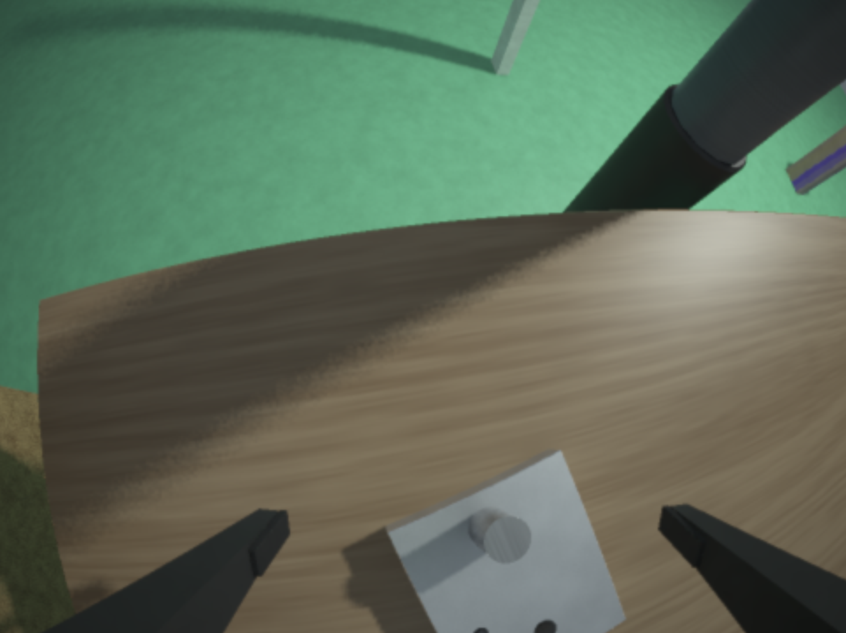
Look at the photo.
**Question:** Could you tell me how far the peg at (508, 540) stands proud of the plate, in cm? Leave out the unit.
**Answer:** 2.7

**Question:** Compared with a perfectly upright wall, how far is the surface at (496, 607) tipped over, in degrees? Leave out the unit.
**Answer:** 90

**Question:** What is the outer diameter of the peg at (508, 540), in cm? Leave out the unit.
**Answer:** 2.0

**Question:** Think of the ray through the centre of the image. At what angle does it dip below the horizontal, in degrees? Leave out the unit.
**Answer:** 72

